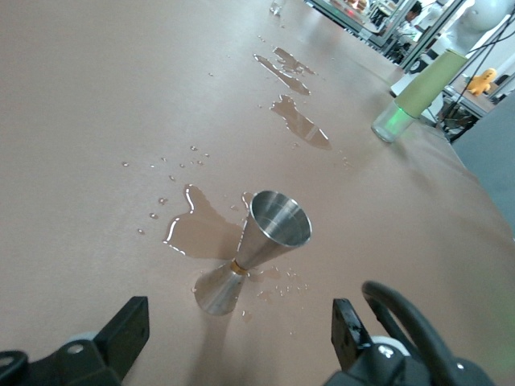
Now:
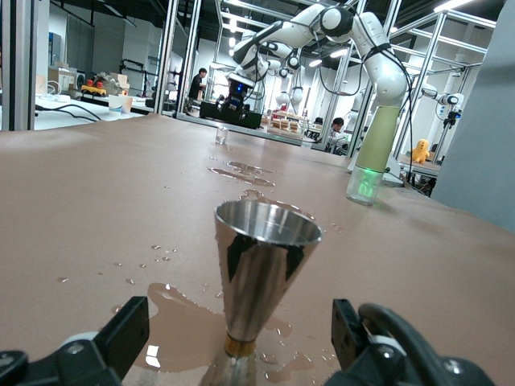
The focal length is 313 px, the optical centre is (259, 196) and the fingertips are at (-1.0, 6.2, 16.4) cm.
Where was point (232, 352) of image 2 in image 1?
[234, 270]
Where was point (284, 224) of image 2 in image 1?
[294, 214]
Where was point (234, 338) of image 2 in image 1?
[239, 265]
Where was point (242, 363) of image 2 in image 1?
[238, 277]
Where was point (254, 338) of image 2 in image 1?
[250, 268]
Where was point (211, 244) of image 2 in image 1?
[237, 156]
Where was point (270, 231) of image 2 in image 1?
[284, 215]
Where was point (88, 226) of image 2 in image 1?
[141, 111]
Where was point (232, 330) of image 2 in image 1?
[239, 256]
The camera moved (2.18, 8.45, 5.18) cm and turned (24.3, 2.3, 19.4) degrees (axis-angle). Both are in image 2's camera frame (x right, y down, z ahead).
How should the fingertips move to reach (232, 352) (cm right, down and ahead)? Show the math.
Same point in image 1: (234, 270)
Lens distortion: small
Without the rotation = (234, 270) rotated by (-24.3, -2.3, -19.4) degrees = (272, 443)
Parallax in y = 443 - 352 = 91 px
Pixels from centre = 443 - 196 = 247 px
Depth = (focal length * move down - pixels from centre * move ahead) / parallax = (313 * 8.45 - 247 * 5.18) / 91 = (2644.85 - 1279.46) / 91 = 1365.39 / 91 = 15.0 cm
Right of the camera = (x - centre x) * depth / focal length = (232 - 259) * 15.0 / 313 = -1.3 cm
Down from the camera = (y - centre y) * depth / focal length = (352 - 196) * 15.0 / 313 = 7.5 cm
From the fingertips = (right, down, depth) - fingertips = (-1.3, 7.5, 15.0) - (-1.0, 6.2, 16.4) = (-0.3, 1.3, -1.4) cm
Between the fingers? maybe
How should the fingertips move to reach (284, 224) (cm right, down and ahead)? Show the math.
Same point in image 1: (294, 214)
Lens distortion: small
Without the rotation = (294, 214) rotated by (-24.3, -2.3, -19.4) degrees = (313, 343)
Parallax in y = 343 - 224 = 119 px
Pixels from centre = 343 - 196 = 147 px
Depth = (focal length * move down - pixels from centre * move ahead) / parallax = (313 * 8.45 - 147 * 5.18) / 119 = (2644.85 - 761.46) / 119 = 1883.39 / 119 = 15.8 cm
Right of the camera = (x - centre x) * depth / focal length = (284 - 259) * 15.8 / 313 = 1.3 cm
Down from the camera = (y - centre y) * depth / focal length = (224 - 196) * 15.8 / 313 = 1.4 cm
From the fingertips = (right, down, depth) - fingertips = (1.3, 1.4, 15.8) - (-1.0, 6.2, 16.4) = (2.3, -4.8, -0.6) cm
Between the fingers? no
